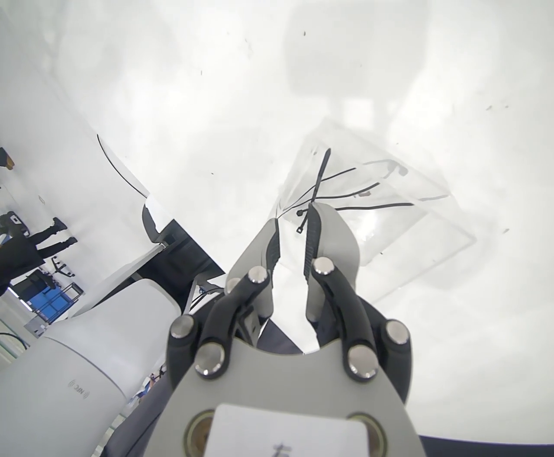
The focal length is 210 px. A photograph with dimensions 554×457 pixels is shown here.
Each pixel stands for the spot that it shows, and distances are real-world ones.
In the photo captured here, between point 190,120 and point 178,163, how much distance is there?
4.8cm

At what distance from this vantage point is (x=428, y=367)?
9.05 inches

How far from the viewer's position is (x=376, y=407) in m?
0.05

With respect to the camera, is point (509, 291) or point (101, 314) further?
point (101, 314)

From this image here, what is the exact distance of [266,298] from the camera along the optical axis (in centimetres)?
8.7

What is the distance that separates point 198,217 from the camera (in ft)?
0.73

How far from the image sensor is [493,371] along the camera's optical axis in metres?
0.20

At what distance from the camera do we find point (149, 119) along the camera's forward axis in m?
0.17

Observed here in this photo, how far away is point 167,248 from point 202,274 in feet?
0.79

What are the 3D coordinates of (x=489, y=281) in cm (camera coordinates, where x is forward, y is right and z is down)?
(14.5, 14.2, 4.2)

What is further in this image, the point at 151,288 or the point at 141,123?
the point at 151,288

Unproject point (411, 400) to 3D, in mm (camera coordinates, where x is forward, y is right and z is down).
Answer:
(293, 178, 265)

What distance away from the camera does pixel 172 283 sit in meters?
0.77

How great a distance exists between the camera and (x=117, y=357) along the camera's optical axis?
36.5 cm

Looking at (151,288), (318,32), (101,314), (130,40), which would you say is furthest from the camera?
(151,288)

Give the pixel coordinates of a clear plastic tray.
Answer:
[433, 241]

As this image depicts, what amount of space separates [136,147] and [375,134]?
0.22 metres

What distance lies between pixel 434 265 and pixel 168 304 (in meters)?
0.55
